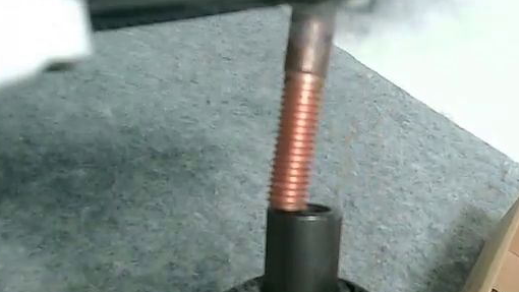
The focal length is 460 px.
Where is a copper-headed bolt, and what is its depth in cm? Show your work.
Location: (313, 20)
Endpoints: (286, 209), (315, 4)
Size in pixels = √((315 − 286)² + (209 − 4)²) = 207 px
Real size ≈ 4.8 cm
Distance from the camera = focal length × real size / size in pixels = 460 × 4.8 / 207 = 10.7 cm
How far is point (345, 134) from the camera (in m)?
0.39
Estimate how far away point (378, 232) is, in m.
0.31
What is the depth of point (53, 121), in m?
0.29
